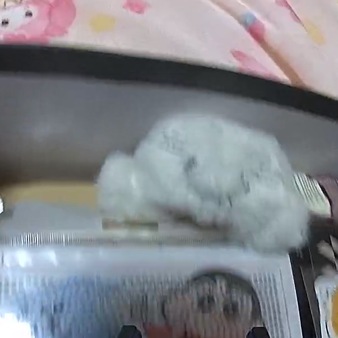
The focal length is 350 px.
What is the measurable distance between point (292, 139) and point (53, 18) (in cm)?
19.3

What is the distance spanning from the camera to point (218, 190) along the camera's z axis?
0.149 metres

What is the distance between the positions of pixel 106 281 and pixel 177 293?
3.2cm

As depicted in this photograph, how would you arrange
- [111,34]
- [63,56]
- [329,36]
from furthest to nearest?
[329,36] > [111,34] > [63,56]

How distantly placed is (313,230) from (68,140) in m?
0.142

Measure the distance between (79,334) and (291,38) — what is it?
0.277 meters

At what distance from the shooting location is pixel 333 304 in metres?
0.162

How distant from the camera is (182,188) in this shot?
5.97 inches

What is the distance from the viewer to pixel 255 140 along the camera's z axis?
0.499 ft

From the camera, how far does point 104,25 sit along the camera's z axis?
0.798 feet

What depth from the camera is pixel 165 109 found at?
0.489 ft

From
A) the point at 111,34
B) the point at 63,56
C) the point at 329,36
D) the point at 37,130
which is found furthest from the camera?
the point at 329,36

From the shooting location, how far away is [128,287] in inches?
5.64

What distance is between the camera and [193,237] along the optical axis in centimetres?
16.3

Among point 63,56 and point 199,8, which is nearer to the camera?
point 63,56

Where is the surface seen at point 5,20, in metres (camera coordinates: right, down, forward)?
(-0.123, -0.120, 0.227)

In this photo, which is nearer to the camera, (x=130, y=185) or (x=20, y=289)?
(x=20, y=289)

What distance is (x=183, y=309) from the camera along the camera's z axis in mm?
144

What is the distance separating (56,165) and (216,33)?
0.588 feet

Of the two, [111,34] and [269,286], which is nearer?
[269,286]

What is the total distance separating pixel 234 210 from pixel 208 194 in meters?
0.014

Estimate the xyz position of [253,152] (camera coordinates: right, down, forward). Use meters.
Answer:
(0.037, -0.008, 0.150)

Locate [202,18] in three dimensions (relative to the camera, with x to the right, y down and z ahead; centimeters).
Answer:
(2.6, -13.2, 27.9)
